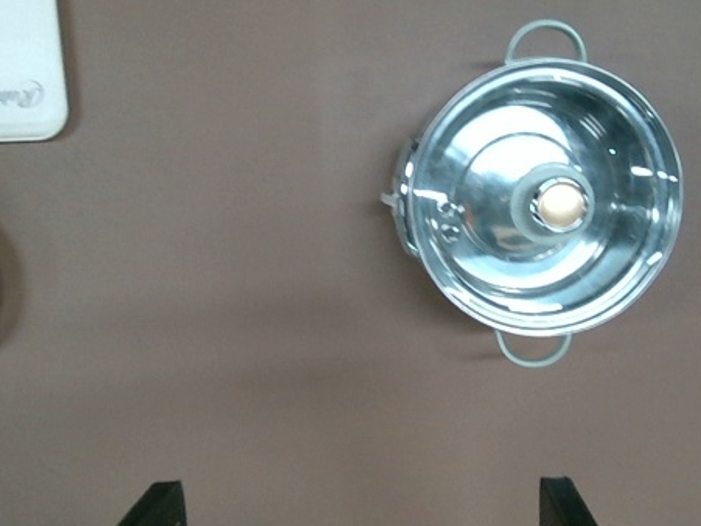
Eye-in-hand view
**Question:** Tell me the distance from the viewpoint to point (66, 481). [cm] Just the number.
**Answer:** 73.0

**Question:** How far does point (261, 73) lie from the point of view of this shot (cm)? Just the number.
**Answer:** 64.8

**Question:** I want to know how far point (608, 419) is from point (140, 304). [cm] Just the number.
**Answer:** 55.0

